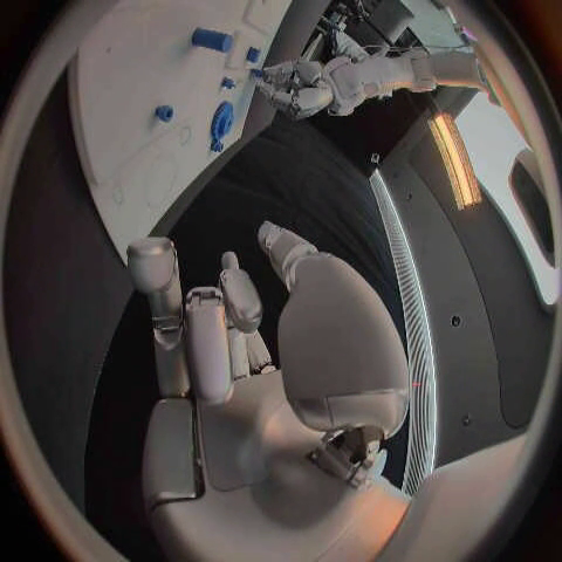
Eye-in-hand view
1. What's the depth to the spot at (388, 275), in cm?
Approx. 136.9 centimeters.
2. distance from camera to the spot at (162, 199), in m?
Approx. 0.189 meters.
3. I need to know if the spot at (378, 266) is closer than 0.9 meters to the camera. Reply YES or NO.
NO.
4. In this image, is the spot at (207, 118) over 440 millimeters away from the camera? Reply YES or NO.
NO.
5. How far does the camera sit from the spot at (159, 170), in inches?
Approx. 6.0 inches.
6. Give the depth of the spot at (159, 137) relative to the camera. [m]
Approx. 0.122 meters.
